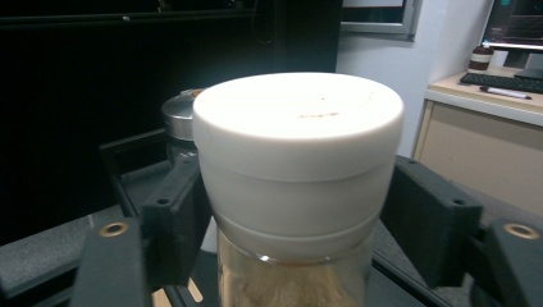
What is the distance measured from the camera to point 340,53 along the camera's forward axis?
151.9cm

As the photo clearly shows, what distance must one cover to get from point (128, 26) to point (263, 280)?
1252 millimetres

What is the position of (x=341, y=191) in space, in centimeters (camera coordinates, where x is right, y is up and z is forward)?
(1.7, -0.9, 6.7)

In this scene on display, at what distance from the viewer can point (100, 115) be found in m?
1.150

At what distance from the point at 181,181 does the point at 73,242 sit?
1508 mm

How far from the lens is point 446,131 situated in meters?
1.250

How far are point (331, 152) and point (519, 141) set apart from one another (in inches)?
54.43

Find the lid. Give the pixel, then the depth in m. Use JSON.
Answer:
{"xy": [299, 154], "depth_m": 0.061}

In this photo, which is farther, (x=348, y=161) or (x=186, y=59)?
(x=186, y=59)

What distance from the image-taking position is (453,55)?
125.5 centimetres

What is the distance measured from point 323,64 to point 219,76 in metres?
0.562

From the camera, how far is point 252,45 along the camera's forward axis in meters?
1.391

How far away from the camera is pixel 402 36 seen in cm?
123.4

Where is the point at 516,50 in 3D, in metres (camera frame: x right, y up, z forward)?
(1.136, 0.476, 1.280)

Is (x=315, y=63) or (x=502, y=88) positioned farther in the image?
(x=315, y=63)

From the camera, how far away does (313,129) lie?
0.062 m

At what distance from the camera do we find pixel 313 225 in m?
0.070

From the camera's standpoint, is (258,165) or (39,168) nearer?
(258,165)
